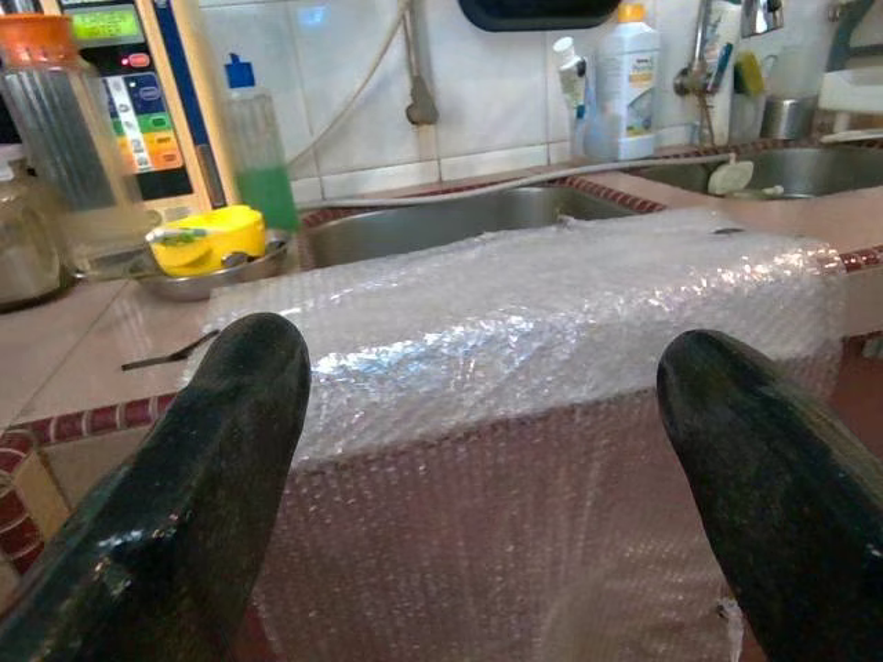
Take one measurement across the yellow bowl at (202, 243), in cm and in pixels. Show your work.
Physical size: about 10.5 cm
Endpoints: (154, 256), (264, 228)
Size in pixels = sqrt((264 - 154)^2 + (256 - 228)^2) = 114 px
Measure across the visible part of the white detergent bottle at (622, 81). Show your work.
Physical size: about 8.8 cm
Endpoints: (598, 81), (654, 81)
Size in pixels = 654 - 598 = 56 px
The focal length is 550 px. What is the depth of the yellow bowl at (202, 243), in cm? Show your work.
Depth = focal length * physical size / size in pixels = 550 * 10.5 / 114 = 50.7 cm
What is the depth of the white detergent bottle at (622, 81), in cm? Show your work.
Depth = focal length * physical size / size in pixels = 550 * 8.8 / 56 = 86.4 cm
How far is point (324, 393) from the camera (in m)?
0.355
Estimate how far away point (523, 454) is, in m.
0.398
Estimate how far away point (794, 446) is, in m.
0.067
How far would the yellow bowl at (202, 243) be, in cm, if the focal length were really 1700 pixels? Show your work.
Depth = focal length * physical size / size in pixels = 1700 * 10.5 / 114 = 156.6 cm
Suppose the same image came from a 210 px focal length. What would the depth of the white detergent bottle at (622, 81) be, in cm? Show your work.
Depth = focal length * physical size / size in pixels = 210 * 8.8 / 56 = 33.0 cm
